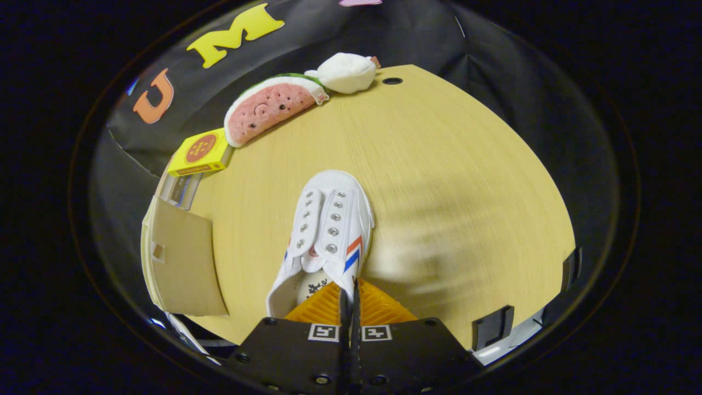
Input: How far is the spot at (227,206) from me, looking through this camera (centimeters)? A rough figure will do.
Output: 33 cm
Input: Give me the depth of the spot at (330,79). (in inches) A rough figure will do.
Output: 12 in
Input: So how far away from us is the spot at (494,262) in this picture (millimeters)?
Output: 136 mm
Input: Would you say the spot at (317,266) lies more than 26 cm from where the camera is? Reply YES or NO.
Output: NO
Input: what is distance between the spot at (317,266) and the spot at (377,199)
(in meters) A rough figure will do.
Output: 0.12 m
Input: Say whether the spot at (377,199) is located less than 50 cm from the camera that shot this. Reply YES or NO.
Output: YES
